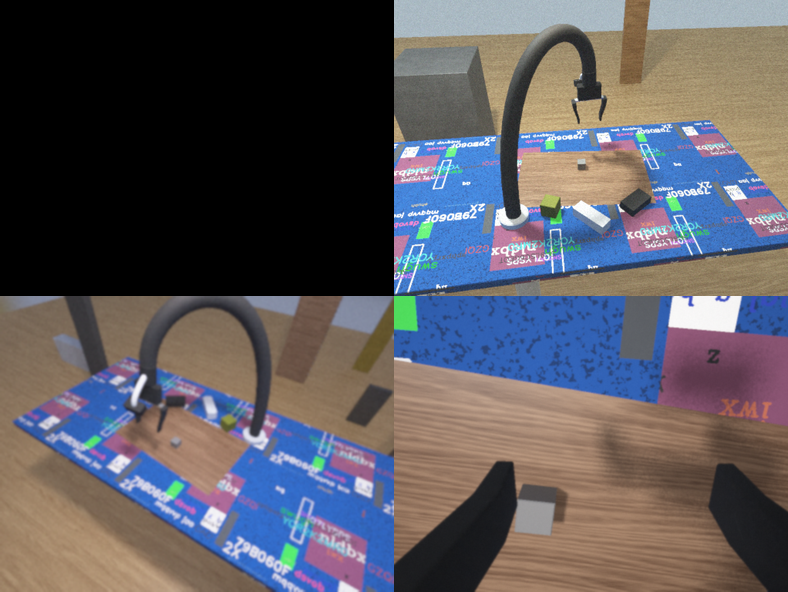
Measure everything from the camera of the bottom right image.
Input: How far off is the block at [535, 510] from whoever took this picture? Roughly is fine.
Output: It's about 26 cm away.
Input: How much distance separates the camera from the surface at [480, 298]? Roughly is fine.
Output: Its depth is about 24 cm.
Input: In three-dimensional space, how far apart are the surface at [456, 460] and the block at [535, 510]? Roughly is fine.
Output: The distance is about 8 cm.
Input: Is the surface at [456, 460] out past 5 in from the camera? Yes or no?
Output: Yes.
